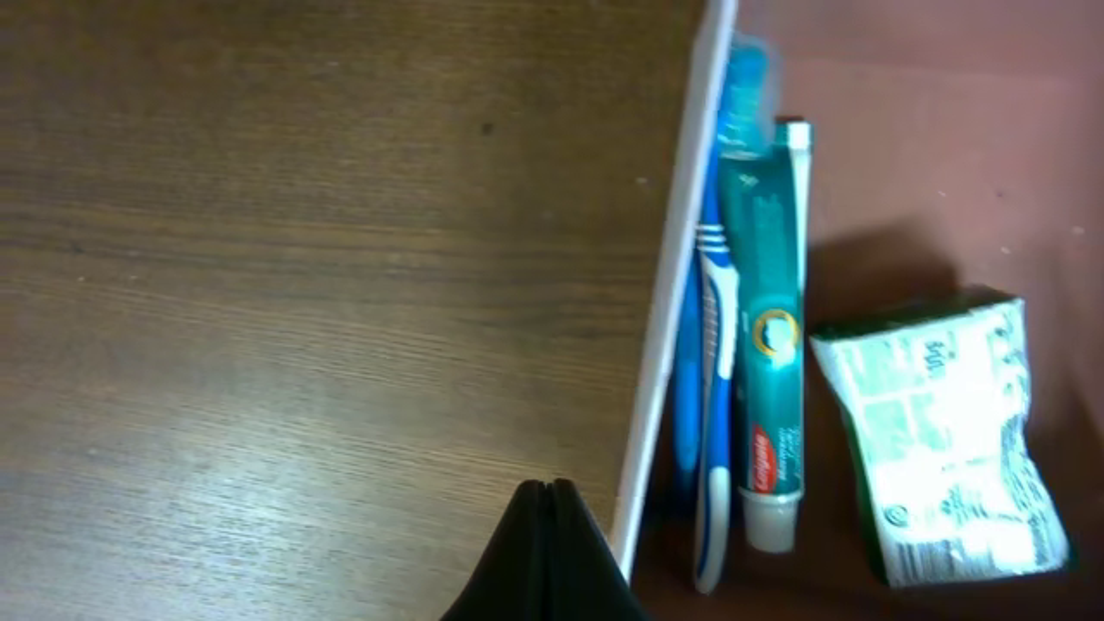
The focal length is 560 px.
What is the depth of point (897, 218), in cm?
18.9
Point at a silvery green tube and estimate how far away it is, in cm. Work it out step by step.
Pixel: (765, 181)
Edge pixels: (757, 547), (766, 154)
Apparent size = √((766 − 757)² + (547 − 154)²) = 393 px
True size ≈ 13.5 cm
Distance from the camera = focal length × true size / apparent size = 560 × 13.5 / 393 = 19.2 cm
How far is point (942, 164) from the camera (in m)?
0.184
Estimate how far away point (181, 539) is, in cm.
26.3
